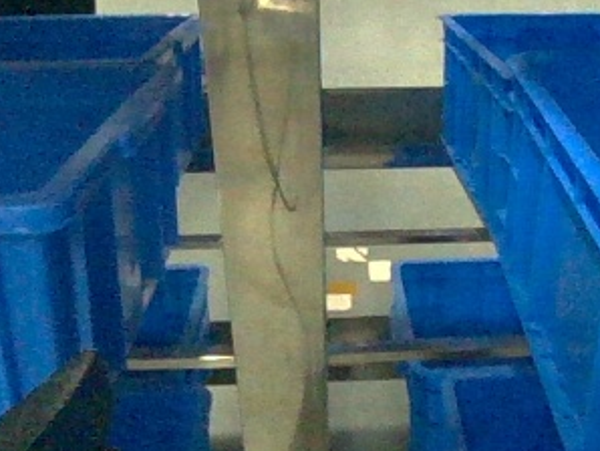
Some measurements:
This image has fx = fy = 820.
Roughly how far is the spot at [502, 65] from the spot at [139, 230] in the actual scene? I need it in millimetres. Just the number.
335
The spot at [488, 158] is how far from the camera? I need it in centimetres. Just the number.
73.7
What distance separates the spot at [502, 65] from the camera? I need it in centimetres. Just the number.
68.9
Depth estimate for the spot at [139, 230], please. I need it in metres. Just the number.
0.596
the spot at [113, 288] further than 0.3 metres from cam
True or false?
True.
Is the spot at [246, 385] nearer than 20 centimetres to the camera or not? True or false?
False.
